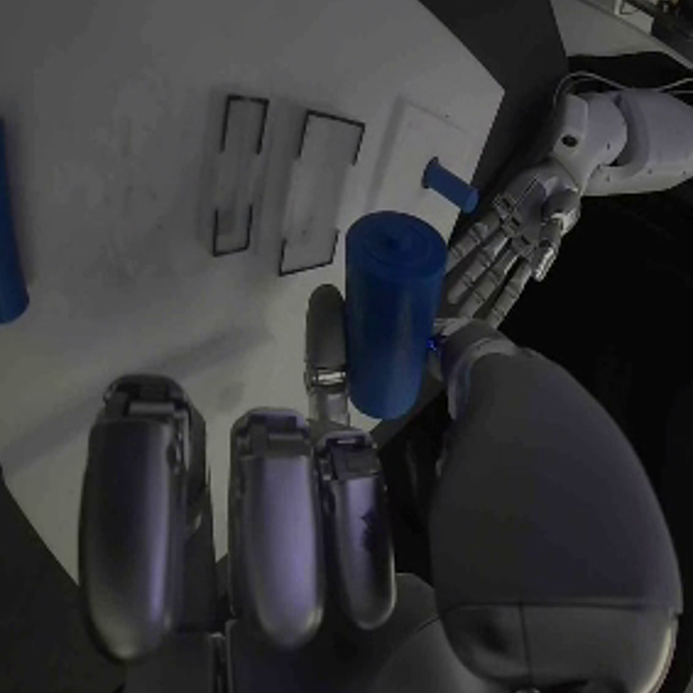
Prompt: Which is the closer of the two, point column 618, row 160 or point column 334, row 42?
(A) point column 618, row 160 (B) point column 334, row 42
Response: B

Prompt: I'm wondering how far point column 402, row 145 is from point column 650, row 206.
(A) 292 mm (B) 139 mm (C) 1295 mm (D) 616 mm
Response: C

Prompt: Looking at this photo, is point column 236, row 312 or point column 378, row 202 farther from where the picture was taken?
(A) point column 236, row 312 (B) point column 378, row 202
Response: B

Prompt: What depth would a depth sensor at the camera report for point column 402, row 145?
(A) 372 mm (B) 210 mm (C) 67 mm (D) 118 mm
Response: B

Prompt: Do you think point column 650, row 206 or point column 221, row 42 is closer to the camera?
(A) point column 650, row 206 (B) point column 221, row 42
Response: B

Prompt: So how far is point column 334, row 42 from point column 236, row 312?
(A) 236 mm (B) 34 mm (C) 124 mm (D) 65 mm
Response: C

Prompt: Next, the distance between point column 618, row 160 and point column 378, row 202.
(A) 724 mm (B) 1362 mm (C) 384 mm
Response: C

